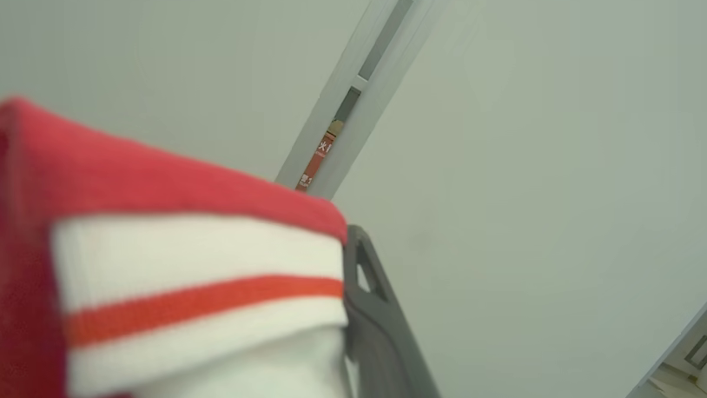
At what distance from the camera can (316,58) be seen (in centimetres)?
53.0

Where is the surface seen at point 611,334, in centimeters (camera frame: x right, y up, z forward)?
(54.9, -28.9, 93.8)

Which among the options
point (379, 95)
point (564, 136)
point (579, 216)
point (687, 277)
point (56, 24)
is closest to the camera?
point (56, 24)

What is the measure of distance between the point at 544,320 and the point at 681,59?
1.662ft

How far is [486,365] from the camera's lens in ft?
2.79

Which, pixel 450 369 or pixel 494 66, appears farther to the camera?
pixel 450 369

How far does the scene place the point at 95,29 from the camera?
1.432ft

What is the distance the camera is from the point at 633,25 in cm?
64.9

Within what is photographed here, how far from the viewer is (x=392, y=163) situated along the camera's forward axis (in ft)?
2.03

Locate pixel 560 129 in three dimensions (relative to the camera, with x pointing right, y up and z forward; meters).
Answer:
(0.321, 0.109, 0.683)

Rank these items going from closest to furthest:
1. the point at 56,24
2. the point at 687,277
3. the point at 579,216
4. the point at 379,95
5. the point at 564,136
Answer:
the point at 56,24, the point at 379,95, the point at 564,136, the point at 579,216, the point at 687,277

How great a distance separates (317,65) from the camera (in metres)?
0.53

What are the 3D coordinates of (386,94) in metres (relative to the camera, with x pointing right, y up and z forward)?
(0.044, 0.141, 0.577)

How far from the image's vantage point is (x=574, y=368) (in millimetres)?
948

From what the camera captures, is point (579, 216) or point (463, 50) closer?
point (463, 50)

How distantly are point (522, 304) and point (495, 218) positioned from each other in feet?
0.69

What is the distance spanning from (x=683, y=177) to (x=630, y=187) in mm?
126

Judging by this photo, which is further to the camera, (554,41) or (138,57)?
(554,41)

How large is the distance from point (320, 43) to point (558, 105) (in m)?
0.38

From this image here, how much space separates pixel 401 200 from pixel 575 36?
338 mm

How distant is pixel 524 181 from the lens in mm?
703

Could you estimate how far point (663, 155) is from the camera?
777 mm

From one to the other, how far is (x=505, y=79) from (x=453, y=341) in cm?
47.1
